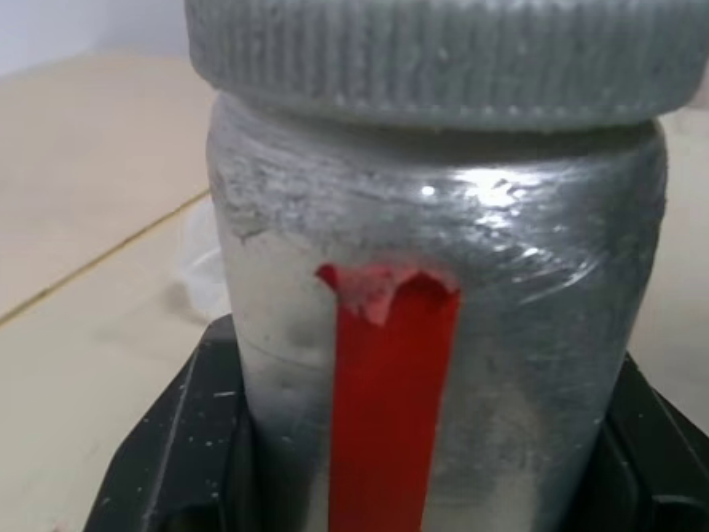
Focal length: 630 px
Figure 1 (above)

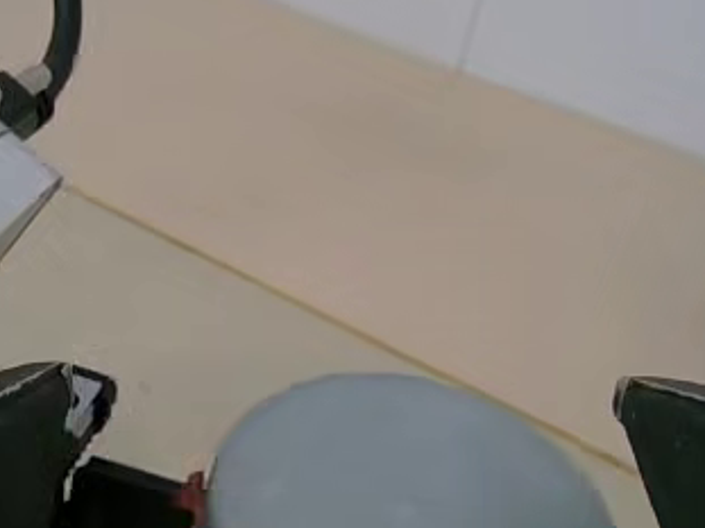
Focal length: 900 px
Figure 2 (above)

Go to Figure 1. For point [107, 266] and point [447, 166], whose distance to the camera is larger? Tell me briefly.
I think point [107, 266].

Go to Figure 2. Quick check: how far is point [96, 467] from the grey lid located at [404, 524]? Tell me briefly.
Best guess: 6.2cm.

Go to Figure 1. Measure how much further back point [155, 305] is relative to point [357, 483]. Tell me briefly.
Around 21.1cm deeper.

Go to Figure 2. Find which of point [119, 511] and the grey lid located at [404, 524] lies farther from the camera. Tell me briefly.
That would be point [119, 511].

